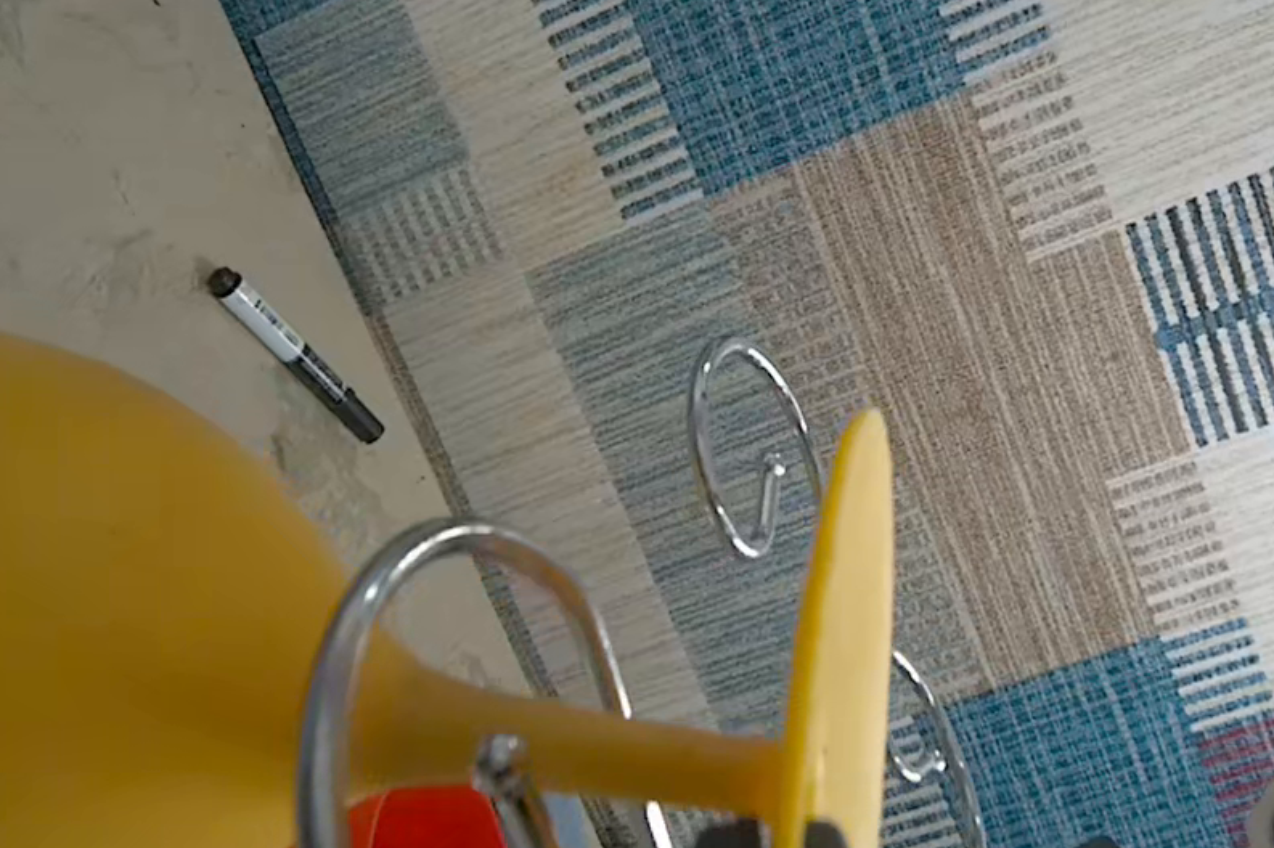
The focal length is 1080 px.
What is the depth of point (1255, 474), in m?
0.749
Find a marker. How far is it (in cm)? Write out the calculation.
Position in the image: (235, 293)
Edge pixels: (213, 271), (380, 438)
Span in the image = √((380 - 213)² + (438 - 271)²) = 236 px
Actual span ≈ 14.0 cm
Depth = focal length · actual span / span in the image = 1080 · 14.0 / 236 = 64.1 cm
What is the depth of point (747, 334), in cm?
76.5
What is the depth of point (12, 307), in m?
0.465
